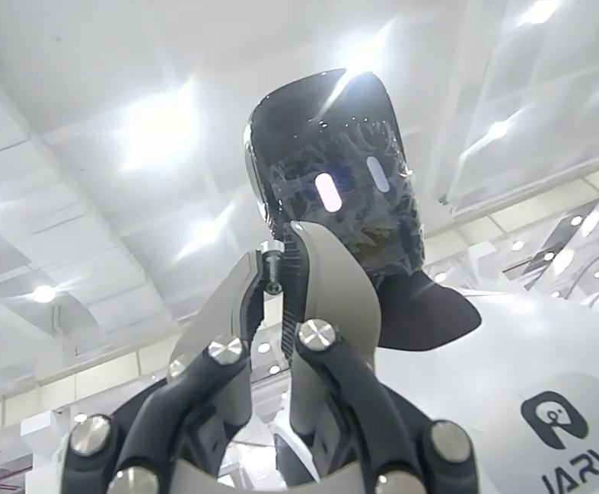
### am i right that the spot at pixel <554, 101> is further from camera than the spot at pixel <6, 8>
yes

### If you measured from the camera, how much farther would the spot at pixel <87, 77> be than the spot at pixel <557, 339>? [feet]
8.7 ft

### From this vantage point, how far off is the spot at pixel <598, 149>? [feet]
16.5 ft

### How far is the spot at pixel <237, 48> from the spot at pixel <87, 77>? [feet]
4.4 ft

